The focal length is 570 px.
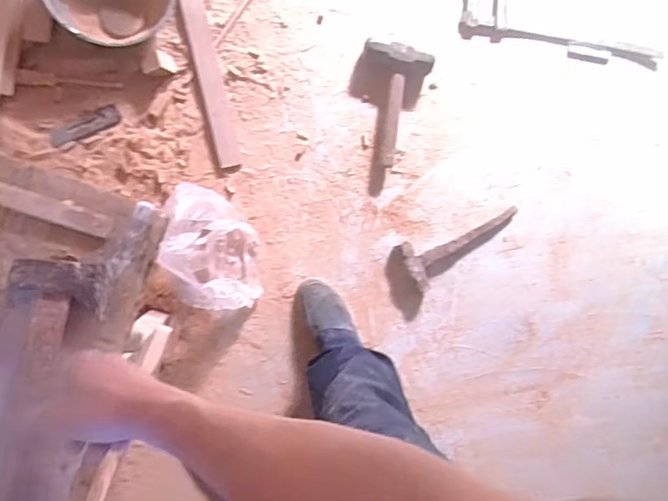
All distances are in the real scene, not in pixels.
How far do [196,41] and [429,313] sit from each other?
832 millimetres

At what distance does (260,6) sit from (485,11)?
55.6 centimetres

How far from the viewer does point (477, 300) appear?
1.407 meters

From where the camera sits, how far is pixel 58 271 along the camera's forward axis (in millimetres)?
545

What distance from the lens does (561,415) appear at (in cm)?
142.7

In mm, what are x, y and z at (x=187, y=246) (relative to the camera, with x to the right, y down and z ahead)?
(-305, -9, 1177)

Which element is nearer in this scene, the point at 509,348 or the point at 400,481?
the point at 400,481

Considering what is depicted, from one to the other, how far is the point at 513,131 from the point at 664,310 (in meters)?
0.606

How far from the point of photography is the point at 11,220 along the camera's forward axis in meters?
0.565

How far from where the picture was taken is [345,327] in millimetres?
1262

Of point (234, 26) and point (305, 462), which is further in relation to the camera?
point (234, 26)

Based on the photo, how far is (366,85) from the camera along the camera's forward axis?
1356mm

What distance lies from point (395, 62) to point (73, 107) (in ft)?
2.421

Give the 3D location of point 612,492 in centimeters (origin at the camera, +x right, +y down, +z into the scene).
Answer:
(70.9, 61.7, 146.9)

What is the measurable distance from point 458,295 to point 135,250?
0.955m

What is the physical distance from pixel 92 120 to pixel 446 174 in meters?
0.829

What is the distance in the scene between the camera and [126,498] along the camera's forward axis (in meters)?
1.221

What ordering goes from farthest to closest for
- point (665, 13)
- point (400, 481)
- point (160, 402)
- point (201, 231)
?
point (665, 13) > point (201, 231) > point (160, 402) > point (400, 481)

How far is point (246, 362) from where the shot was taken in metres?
1.286

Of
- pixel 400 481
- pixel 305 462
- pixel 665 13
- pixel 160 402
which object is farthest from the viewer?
pixel 665 13

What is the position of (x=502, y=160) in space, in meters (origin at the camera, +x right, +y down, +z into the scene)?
(0.423, -0.227, 1.428)

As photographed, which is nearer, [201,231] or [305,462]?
[305,462]

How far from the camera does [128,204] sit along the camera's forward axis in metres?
0.599
